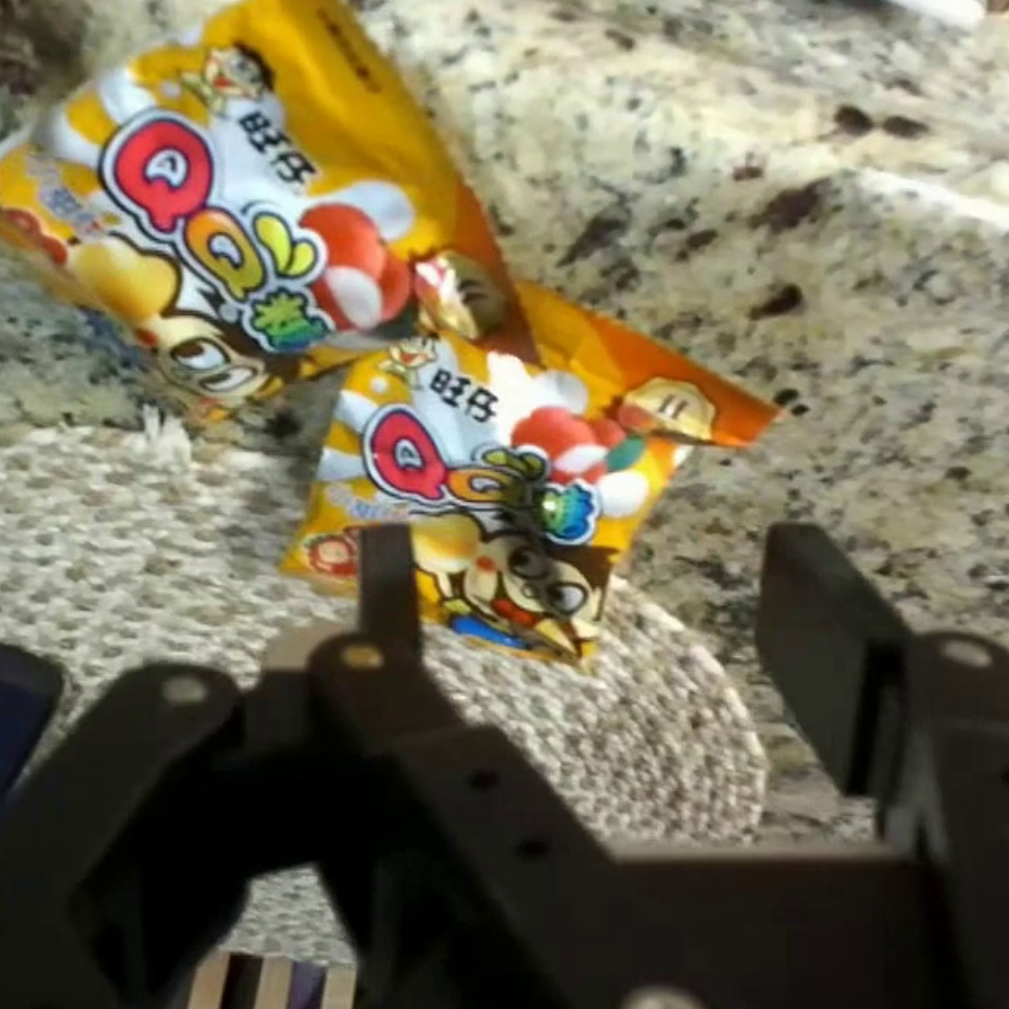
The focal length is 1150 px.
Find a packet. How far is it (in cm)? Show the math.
Location: (231, 198)
Edges: (140, 55), (290, 380)
Span in the image = √((290 - 140)² + (380 - 55)²) = 358 px
Physical span ≈ 7.2 cm
Distance from the camera = focal length × physical span / span in the image = 1150 × 7.2 / 358 = 23.1 cm
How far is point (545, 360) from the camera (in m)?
0.26
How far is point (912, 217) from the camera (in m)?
0.23
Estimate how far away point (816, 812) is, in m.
0.40
